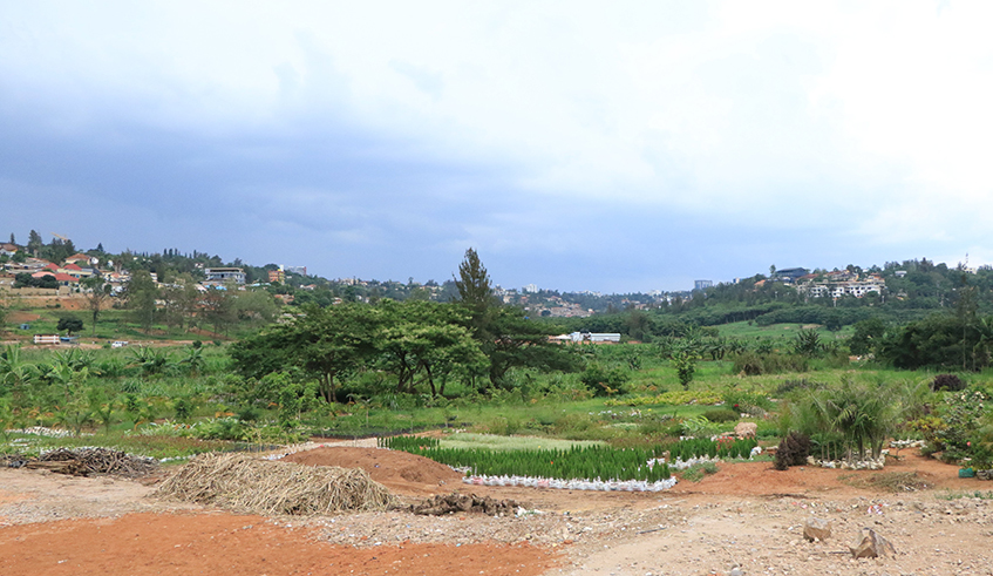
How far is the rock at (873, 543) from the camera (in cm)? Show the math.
Edges: (850, 550), (894, 548)
Actual size ≈ 36.4 cm
Apparent size = √((894 - 850)² + (550 - 548)²) = 44 px
Focal length ≈ 670 px
Distance = focal length × actual size / apparent size = 670 × 36.4 / 44 = 554.3 cm
